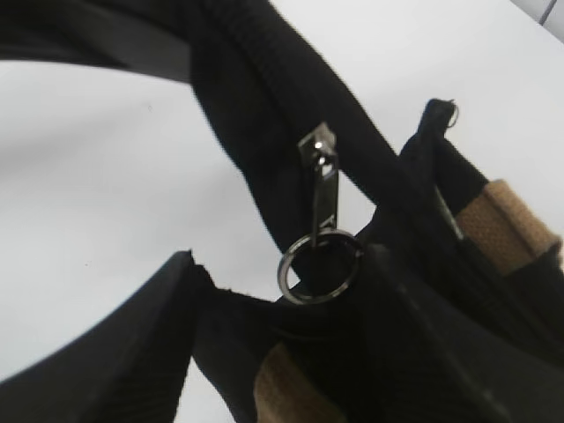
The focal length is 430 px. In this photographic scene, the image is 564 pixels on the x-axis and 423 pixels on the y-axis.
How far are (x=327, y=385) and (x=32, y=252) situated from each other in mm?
322

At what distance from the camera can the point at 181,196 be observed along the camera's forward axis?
0.355 meters

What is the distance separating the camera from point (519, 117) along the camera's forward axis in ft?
1.135

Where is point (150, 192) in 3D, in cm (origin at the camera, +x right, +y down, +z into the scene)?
(-11.1, -0.3, 36.0)

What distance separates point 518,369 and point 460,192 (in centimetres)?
6.8

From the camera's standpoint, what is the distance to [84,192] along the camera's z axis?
368 millimetres

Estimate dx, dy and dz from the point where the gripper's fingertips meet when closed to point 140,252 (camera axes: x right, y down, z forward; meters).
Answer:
(-0.111, 0.019, 0.218)

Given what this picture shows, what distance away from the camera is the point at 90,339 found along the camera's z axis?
7.7 centimetres

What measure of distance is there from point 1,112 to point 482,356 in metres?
0.474

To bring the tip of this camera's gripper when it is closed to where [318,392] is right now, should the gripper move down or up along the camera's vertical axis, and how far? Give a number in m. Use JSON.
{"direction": "down", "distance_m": 0.024}

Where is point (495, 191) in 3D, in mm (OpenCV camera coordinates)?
(56, -1, 116)

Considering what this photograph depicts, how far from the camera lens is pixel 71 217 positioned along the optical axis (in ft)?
1.181

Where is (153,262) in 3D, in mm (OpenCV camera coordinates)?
(-100, 51, 334)

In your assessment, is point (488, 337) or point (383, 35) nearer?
point (488, 337)

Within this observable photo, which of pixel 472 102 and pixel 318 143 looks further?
pixel 472 102

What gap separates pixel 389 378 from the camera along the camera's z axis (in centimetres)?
9.8

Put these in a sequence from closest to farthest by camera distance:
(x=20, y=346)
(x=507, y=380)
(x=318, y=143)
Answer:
(x=507, y=380)
(x=318, y=143)
(x=20, y=346)

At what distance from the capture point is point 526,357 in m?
0.071

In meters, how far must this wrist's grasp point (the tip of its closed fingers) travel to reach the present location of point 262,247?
0.207

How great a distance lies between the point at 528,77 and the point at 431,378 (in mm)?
361

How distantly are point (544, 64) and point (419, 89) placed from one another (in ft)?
0.340

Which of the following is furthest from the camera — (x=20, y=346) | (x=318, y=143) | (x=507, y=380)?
(x=20, y=346)

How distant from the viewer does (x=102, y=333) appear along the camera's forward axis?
0.079 meters

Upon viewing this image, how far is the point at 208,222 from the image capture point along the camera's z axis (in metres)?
0.342

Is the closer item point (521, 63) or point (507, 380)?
point (507, 380)

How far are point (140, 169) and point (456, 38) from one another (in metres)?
0.300

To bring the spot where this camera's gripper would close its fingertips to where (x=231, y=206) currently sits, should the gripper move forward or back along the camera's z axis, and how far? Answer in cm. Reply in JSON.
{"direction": "forward", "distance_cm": 22.4}
